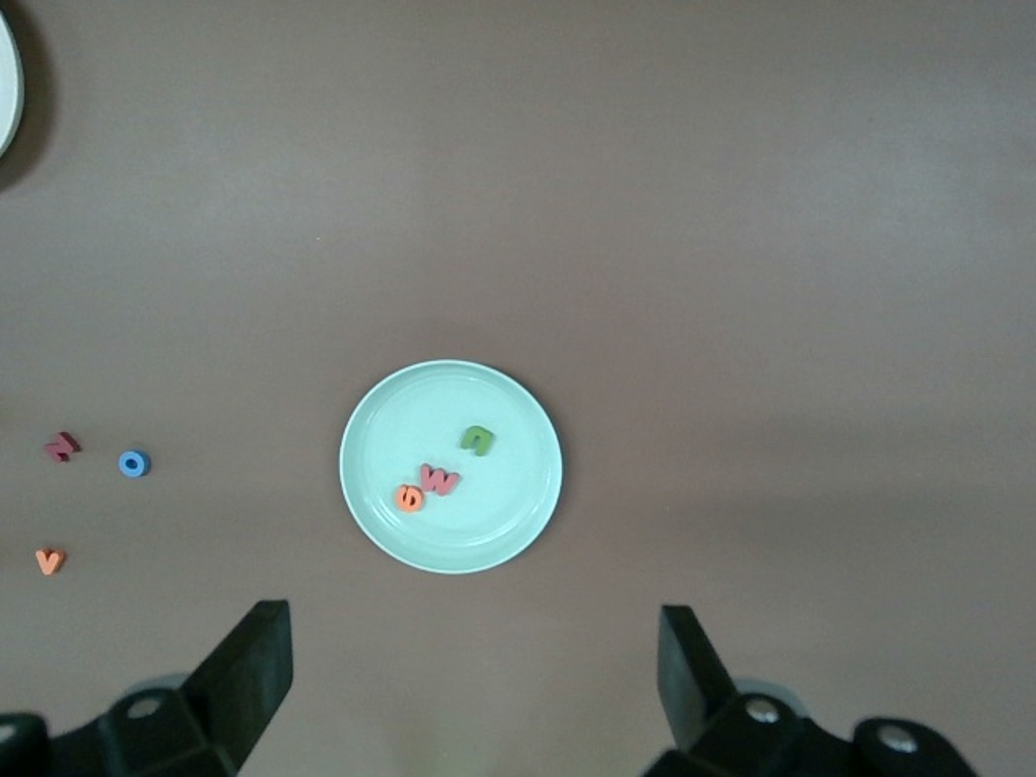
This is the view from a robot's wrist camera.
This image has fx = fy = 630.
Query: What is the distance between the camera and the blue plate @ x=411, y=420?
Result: 57.1 cm
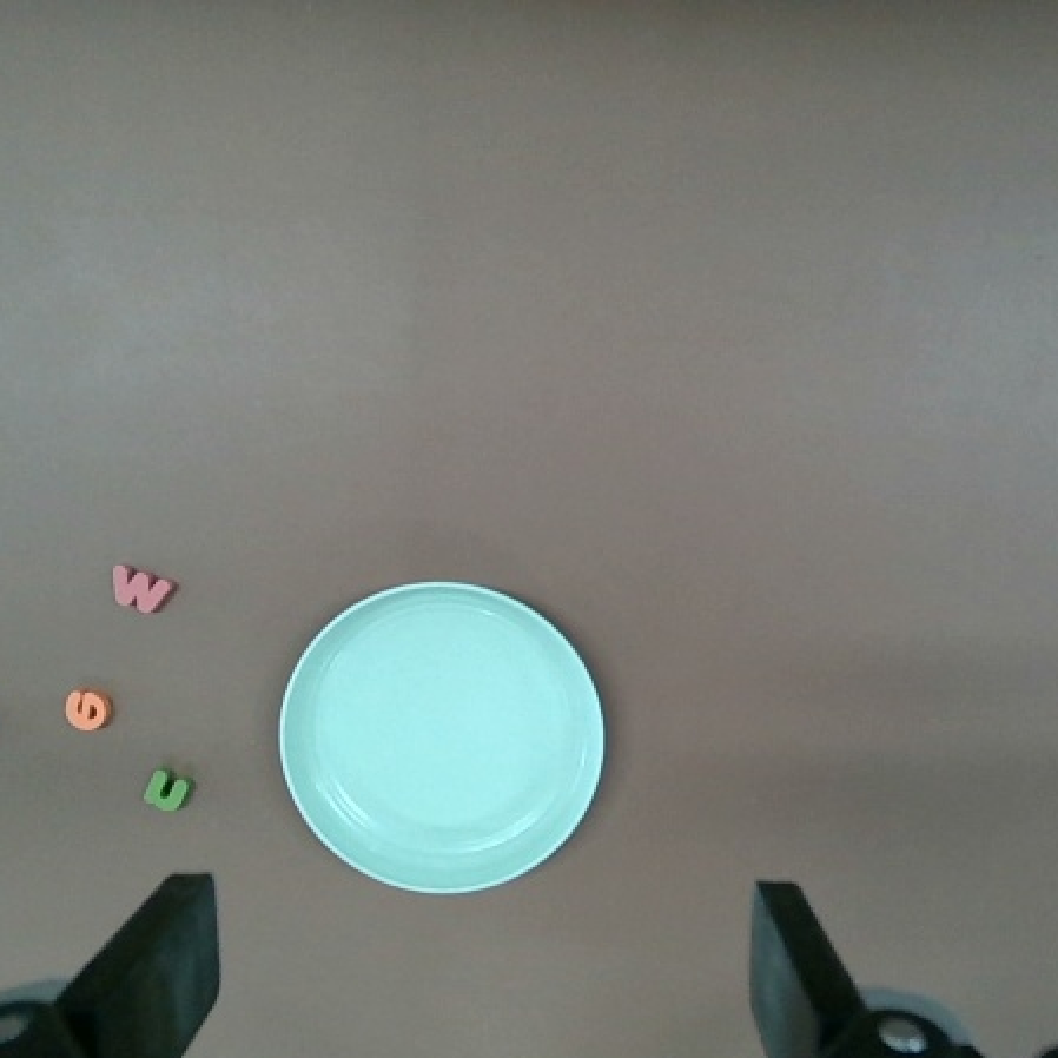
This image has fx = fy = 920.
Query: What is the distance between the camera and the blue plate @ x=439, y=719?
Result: 57.7 cm
